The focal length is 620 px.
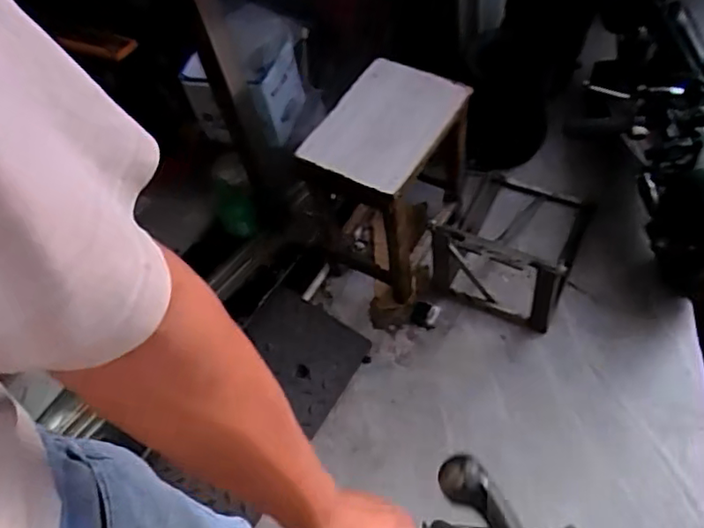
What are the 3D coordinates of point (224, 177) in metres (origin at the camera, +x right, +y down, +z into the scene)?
(-0.317, -0.214, 1.538)

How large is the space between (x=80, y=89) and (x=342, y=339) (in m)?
1.17

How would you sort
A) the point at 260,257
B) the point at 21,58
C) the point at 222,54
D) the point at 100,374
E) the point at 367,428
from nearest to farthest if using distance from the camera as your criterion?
the point at 21,58 < the point at 100,374 < the point at 222,54 < the point at 367,428 < the point at 260,257

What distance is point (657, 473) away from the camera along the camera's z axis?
3.684ft

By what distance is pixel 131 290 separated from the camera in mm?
273

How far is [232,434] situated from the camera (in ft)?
1.21

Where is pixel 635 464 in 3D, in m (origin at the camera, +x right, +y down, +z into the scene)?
(0.525, 0.372, 1.144)

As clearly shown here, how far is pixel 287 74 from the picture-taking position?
4.493ft

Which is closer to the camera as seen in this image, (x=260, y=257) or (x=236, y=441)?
(x=236, y=441)

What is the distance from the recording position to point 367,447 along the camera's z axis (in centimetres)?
128.7

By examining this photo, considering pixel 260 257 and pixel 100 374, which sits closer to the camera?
pixel 100 374

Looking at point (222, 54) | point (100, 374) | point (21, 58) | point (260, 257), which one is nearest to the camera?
point (21, 58)

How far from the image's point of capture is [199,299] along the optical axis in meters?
0.35

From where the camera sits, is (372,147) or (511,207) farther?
(511,207)

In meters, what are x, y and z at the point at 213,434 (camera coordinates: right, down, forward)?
(-0.082, 0.102, 0.368)

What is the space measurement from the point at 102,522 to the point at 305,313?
986 millimetres

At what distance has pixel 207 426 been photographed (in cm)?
36.2

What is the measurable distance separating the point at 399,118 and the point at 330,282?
1.578ft

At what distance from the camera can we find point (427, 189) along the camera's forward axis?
153.2cm

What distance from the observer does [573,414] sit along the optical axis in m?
1.23

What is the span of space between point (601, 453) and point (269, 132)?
976 millimetres

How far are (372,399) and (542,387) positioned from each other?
1.164ft

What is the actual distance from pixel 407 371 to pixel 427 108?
0.56 m
